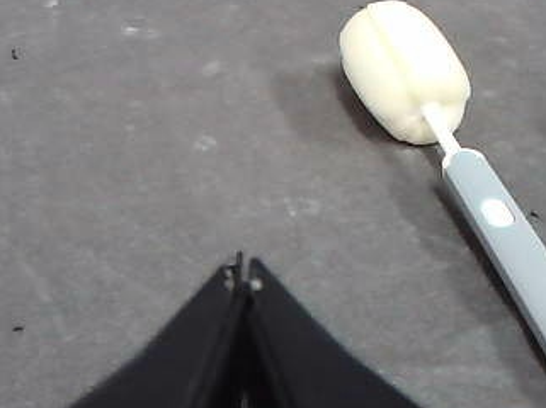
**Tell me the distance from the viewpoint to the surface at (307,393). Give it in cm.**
The depth is 8.9 centimeters.

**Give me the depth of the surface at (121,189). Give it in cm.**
Somewhere near 36.2 centimeters.

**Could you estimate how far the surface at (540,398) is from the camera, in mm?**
Depth: 264 millimeters.

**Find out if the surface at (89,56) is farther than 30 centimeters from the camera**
yes

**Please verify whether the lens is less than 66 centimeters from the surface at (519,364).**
yes

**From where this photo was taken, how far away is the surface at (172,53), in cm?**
Depth: 47.9 centimeters.

